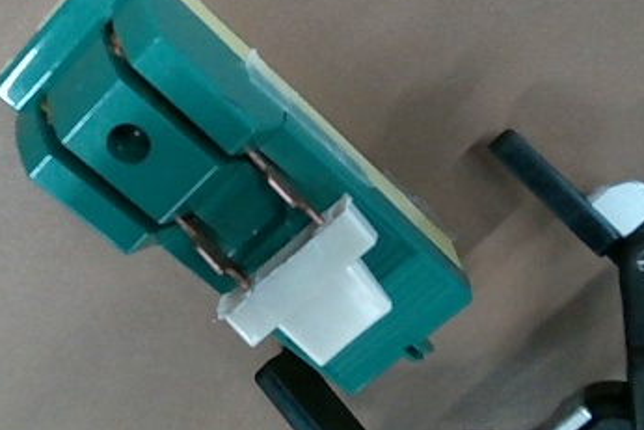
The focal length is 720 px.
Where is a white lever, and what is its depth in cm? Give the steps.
Location: (313, 295)
Edge pixels: (279, 251), (353, 339)
Apparent size = √((353 − 279)² + (339 − 251)²) = 115 px
Physical size ≈ 2.6 cm
Depth = focal length × physical size ÷ apparent size = 720 × 2.6 ÷ 115 = 16.3 cm
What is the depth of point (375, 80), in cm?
18.3
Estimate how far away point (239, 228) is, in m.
0.16
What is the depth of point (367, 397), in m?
0.22
